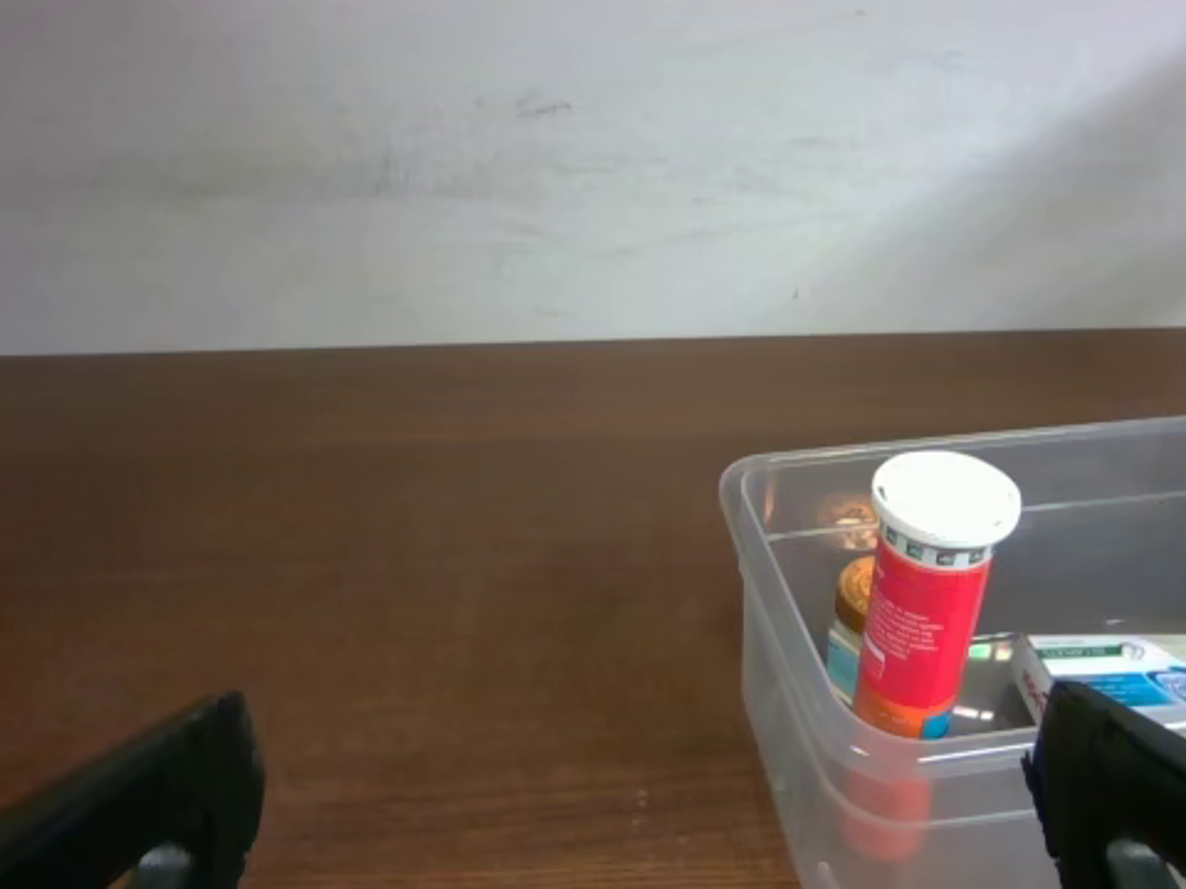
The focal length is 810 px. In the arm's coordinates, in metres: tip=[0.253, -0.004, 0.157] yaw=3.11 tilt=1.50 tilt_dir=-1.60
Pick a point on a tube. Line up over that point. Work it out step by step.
Tube: pixel (927, 606)
Where the gripper would land: below the picture
Error right in the picture ≈ 0.066 m
Error up in the picture ≈ 0.083 m
Picture right, in the arm's axes = (cos(yaw), sin(yaw)) = (cos(3.11), sin(3.11)) = (-1.000, 0.032)
Picture up, in the arm's axes = (-sin(yaw), cos(yaw)) = (-0.032, -1.000)
Move = error right × picture right + error up × picture up = 0.066 × (-1.000, 0.032) + 0.083 × (-0.032, -1.000) = (-0.069, -0.081) m
Target = tip + move = (0.253, -0.004) + (-0.069, -0.081) = (0.184, -0.085) m
Distance to move = √((-0.069)² + (-0.081)²) = 0.106 m
Already lined up (within 0.02 m)? 0.106 ≥ 0.02, so no
